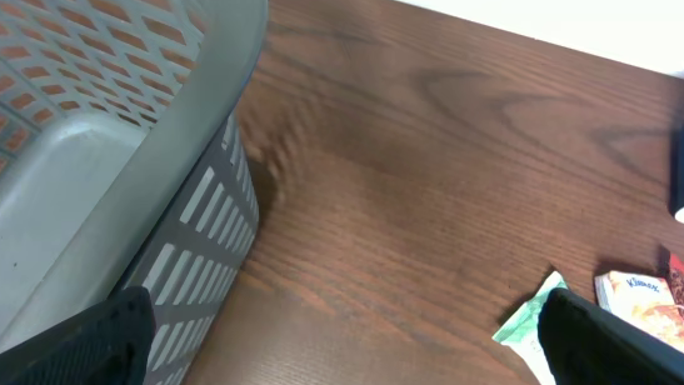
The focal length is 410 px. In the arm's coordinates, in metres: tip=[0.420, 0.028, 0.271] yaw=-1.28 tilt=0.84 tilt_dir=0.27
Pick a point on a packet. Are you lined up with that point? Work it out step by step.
Packet: at (518, 334)
Going straight down, the gripper lands at: (333, 325)
Offset right in the image ~ 0.155 m
Offset up in the image ~ -0.006 m
Image right, in the arm's axes = (cos(yaw), sin(yaw)) = (cos(-1.28), sin(-1.28)) = (0.287, -0.958)
Image up, in the arm's axes = (-sin(yaw), cos(yaw)) = (0.958, 0.287)
Move = offset right * image right + offset up * image up = 0.155 * (0.287, -0.958) + (-0.006) * (0.958, 0.287) = (0.039, -0.150) m
New position = tip + move = (0.420, 0.028) + (0.039, -0.150) = (0.459, -0.122) m
Length of the move = sqrt(0.039**2 + (-0.150)**2) = 0.155 m
Lined up (within 0.02 m)? 0.155 >= 0.02, so no
